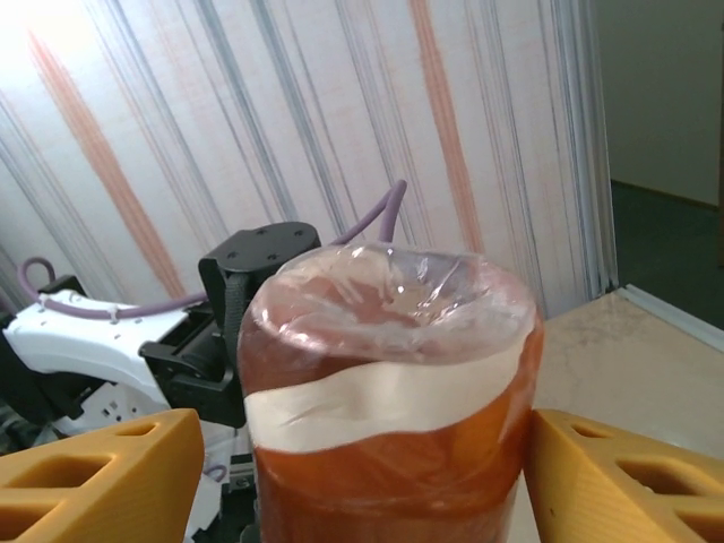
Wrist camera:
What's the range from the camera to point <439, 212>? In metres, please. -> approx. 0.798 metres
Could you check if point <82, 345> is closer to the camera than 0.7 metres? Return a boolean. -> true
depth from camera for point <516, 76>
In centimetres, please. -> approx. 73.3 centimetres
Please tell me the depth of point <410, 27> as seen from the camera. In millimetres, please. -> approx. 674 millimetres
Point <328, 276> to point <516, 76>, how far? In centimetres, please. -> approx. 76.1 centimetres
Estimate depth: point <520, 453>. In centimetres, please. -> approx. 8.8 centimetres
